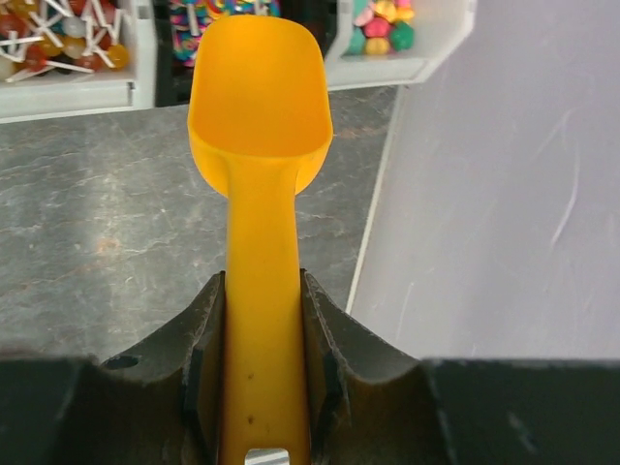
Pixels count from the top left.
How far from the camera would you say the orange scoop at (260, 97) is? roughly 0.159 m
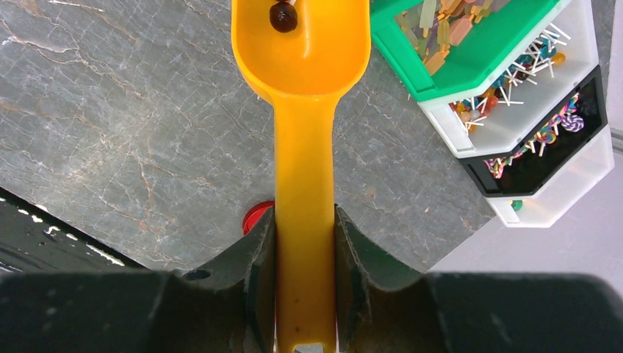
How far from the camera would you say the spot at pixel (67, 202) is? roughly 0.299 m
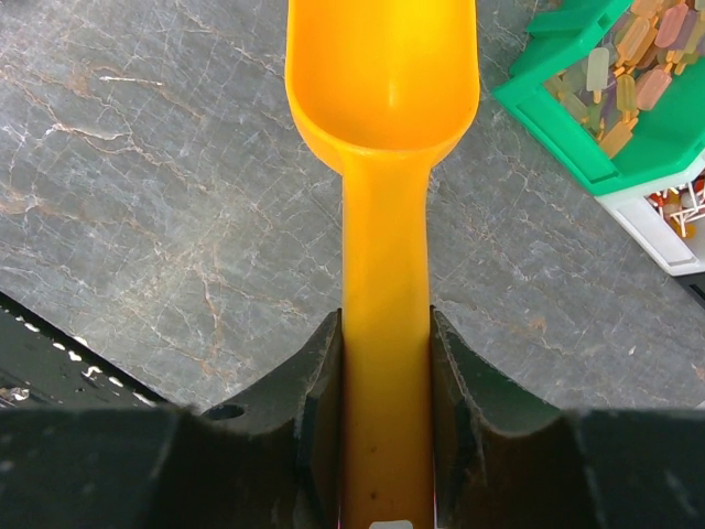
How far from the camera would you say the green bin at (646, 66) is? roughly 0.325 m
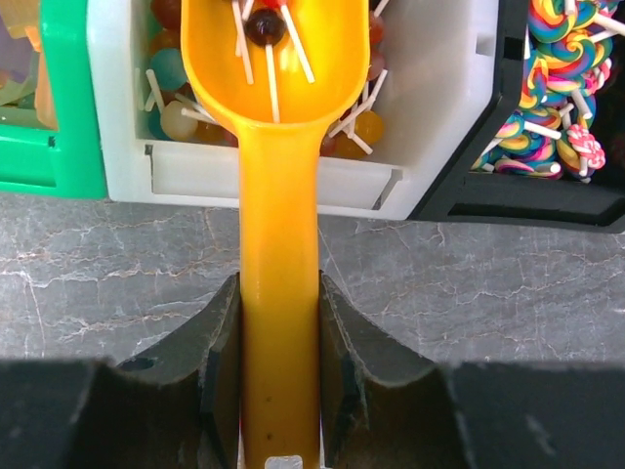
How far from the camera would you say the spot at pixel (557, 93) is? roughly 0.207 m
